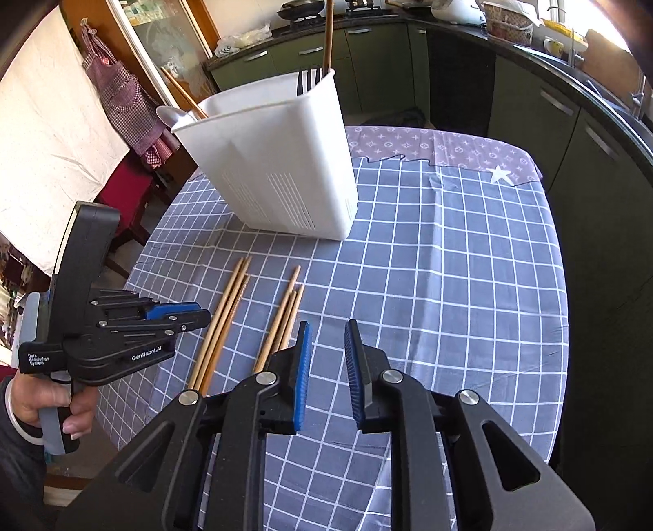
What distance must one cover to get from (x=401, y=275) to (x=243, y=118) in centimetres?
18.5

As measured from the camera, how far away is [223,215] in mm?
332

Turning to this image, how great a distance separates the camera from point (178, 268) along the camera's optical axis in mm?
305

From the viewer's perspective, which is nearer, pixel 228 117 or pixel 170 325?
pixel 228 117

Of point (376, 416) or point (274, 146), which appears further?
point (274, 146)

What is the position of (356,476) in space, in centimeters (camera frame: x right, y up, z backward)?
(2.6, -16.4, -14.9)

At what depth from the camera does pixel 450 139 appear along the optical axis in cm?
30.3

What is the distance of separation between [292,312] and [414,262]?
12.4cm

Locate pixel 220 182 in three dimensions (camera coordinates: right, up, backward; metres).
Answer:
(-0.103, 0.087, -0.224)

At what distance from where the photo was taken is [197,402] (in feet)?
0.209

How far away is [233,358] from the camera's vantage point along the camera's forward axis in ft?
0.738

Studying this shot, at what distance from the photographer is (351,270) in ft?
0.790

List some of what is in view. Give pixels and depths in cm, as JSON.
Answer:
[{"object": "chopsticks", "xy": [229, 319], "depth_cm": 24.3}]

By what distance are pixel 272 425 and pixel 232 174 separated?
206 millimetres

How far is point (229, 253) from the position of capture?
292 millimetres

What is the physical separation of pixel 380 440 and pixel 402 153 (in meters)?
0.333

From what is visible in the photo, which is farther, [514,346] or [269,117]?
[514,346]

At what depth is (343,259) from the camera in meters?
0.249
